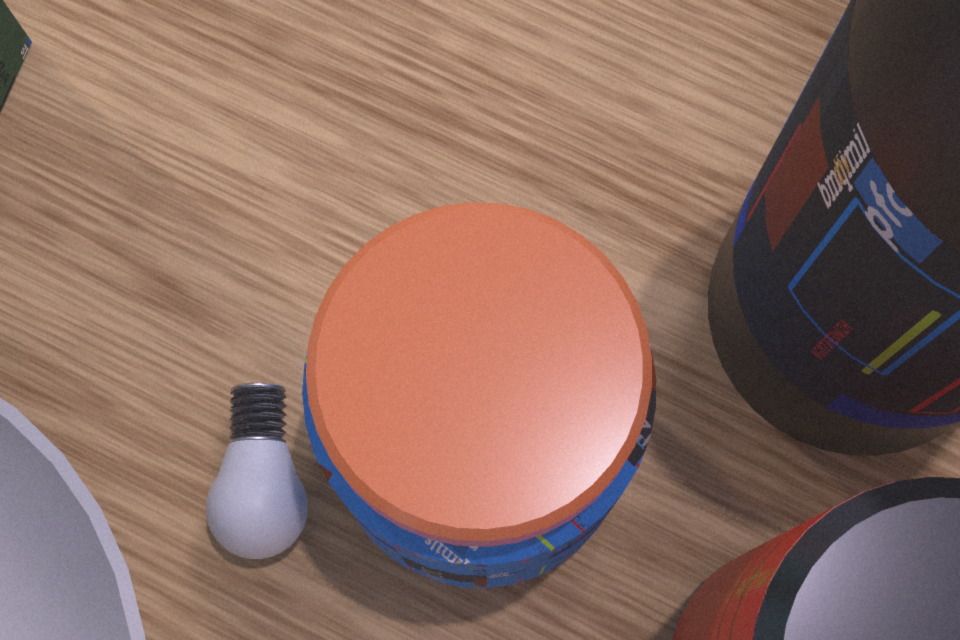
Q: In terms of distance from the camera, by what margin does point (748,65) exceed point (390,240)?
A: It's 11.1 centimetres farther away.
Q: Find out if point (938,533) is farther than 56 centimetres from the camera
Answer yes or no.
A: no
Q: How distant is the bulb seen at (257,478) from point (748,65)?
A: Straight line: 16.9 centimetres.
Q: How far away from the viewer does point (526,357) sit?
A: Approximately 27.6 centimetres.
